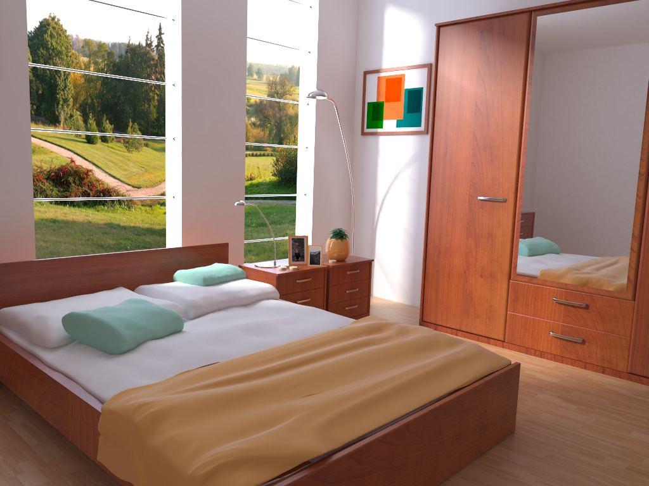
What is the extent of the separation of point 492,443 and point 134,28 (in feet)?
16.0

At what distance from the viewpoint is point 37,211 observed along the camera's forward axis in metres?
4.95

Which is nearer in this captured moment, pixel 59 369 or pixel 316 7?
pixel 59 369

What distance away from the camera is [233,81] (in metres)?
3.78

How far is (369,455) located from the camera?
5.25 ft

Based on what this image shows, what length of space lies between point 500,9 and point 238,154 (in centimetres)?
201

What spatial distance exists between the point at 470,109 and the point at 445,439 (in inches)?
87.1

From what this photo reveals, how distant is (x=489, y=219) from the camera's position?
343 centimetres

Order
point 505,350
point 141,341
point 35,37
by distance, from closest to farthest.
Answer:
point 141,341 → point 505,350 → point 35,37

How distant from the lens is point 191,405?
1.69 metres

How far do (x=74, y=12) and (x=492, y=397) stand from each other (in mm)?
4800

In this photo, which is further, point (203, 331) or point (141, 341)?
point (203, 331)

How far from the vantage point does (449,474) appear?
196 cm

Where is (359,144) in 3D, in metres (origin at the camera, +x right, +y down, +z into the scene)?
(0.29, -0.82, 4.69)

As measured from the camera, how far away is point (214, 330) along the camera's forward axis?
2.51 meters

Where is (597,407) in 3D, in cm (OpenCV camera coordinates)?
(126, 76, 260)

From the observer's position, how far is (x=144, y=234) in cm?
563

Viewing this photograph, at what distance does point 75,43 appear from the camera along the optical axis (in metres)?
5.01

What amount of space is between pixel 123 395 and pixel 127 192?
4.03m

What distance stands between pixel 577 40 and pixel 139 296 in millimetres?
2659

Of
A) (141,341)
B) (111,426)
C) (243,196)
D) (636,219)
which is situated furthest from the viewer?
(243,196)

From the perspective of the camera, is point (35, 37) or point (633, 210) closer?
point (633, 210)

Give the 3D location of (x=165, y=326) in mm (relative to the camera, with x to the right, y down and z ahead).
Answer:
(-687, 359, 2424)
